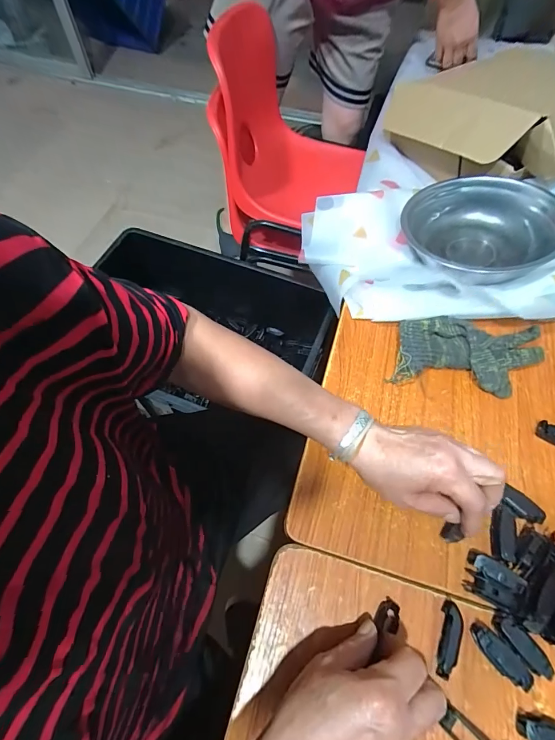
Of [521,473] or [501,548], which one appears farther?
[521,473]

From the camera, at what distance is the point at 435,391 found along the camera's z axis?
0.43 meters

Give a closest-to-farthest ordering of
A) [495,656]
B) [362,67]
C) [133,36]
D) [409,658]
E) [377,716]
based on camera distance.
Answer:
[377,716] → [409,658] → [495,656] → [362,67] → [133,36]

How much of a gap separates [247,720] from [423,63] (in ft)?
3.82

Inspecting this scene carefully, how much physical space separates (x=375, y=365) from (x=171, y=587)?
331 millimetres

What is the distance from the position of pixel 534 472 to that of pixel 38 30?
9.327 ft

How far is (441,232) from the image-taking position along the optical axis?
1.821 feet

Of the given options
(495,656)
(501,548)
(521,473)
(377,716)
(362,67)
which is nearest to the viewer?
(377,716)

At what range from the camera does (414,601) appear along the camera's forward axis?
1.082 ft

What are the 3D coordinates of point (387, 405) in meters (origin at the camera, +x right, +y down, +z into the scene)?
(0.130, 0.042, 0.427)

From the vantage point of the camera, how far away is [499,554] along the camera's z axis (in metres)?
0.34

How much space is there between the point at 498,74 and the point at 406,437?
709 millimetres

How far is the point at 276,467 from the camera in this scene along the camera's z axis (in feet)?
1.54

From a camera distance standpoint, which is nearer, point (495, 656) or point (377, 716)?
point (377, 716)

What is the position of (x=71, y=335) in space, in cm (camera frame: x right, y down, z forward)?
(-13.4, -2.2, 23.5)

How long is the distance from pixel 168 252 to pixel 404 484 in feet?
2.80

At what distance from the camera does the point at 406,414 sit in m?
0.42

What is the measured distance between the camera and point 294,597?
0.33 m

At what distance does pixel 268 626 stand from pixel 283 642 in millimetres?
17

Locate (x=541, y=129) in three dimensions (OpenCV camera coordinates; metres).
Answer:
(0.341, -0.311, 0.465)

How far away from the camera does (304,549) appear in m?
0.35

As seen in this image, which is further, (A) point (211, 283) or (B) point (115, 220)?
(B) point (115, 220)

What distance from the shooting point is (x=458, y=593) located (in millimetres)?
333
